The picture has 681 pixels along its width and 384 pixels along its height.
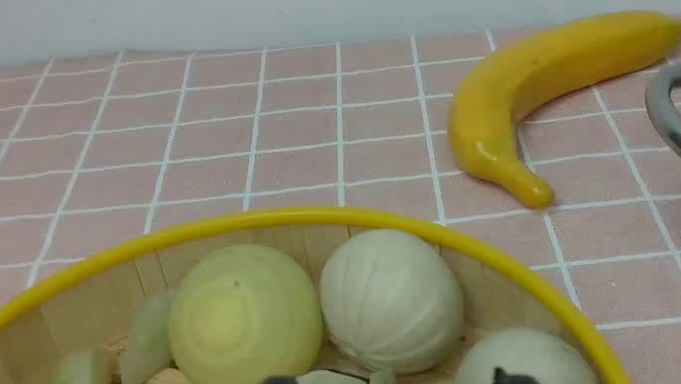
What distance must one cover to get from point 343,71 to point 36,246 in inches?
7.70

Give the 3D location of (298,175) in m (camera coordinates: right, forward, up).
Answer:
(-0.020, 0.430, 0.008)

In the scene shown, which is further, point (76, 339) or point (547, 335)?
point (76, 339)

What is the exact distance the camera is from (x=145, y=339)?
0.33 m

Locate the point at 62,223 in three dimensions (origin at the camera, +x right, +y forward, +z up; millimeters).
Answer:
(-128, 419, -15)

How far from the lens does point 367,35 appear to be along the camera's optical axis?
554 mm

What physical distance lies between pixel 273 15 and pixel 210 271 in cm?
28.5

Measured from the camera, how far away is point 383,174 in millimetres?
422

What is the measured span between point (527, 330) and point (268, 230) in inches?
4.34

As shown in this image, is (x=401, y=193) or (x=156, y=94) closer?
(x=401, y=193)

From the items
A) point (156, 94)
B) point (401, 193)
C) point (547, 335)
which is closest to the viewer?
point (547, 335)

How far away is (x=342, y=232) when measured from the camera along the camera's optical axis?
1.061ft

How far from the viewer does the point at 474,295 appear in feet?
1.01

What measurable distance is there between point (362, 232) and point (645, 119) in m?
0.19

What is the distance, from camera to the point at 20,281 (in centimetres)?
38.8

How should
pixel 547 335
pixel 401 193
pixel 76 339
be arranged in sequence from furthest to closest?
pixel 401 193, pixel 76 339, pixel 547 335

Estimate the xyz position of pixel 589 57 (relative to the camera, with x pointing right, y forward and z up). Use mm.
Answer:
(125, 449, 68)

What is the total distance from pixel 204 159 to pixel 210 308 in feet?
0.58

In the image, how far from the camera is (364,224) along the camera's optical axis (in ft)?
1.05

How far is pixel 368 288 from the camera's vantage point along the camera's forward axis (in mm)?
284

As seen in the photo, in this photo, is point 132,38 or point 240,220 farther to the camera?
point 132,38

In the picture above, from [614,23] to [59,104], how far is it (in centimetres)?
30.6

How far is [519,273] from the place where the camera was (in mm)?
287
